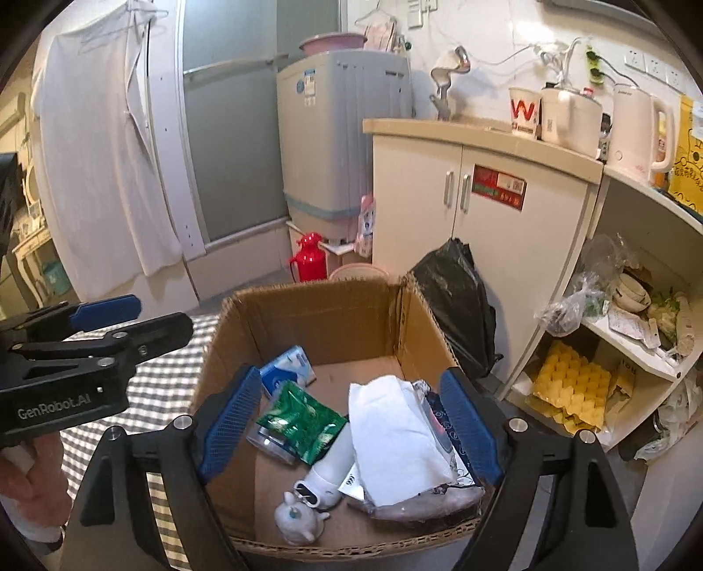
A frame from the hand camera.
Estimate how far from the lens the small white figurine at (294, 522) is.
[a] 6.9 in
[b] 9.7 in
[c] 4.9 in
a
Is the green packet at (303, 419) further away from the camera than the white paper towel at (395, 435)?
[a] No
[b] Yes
b
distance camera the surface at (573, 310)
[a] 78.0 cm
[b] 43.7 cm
b
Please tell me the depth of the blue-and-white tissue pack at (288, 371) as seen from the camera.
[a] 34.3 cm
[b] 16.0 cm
a
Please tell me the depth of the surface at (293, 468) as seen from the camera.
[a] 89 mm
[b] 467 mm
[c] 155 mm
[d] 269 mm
d
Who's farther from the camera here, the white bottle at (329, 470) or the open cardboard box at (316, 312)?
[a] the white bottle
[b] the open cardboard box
b
